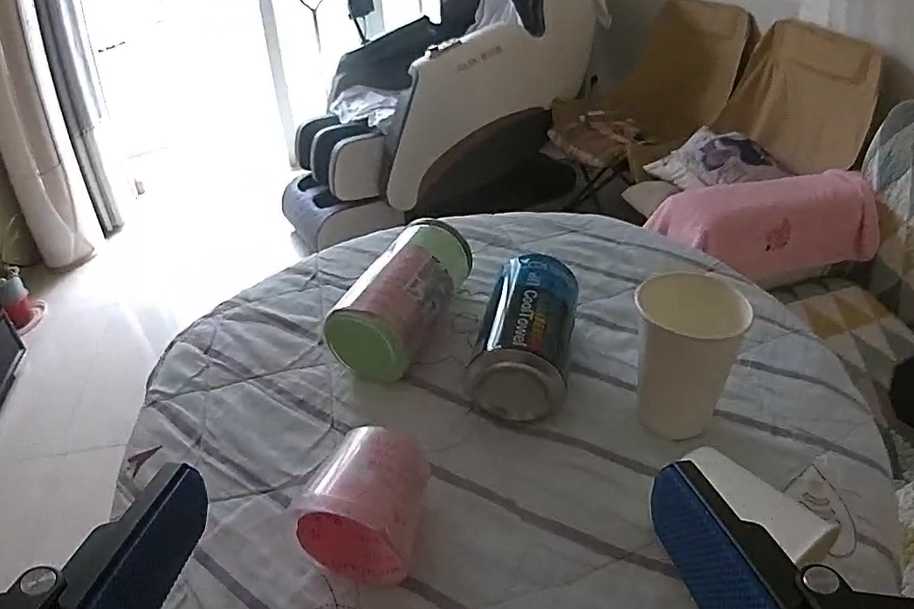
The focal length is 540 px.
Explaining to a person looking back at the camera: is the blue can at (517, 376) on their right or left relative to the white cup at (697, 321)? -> right
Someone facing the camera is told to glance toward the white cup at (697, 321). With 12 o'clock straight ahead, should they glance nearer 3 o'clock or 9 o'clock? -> 9 o'clock
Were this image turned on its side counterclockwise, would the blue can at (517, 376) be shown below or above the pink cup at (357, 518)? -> above
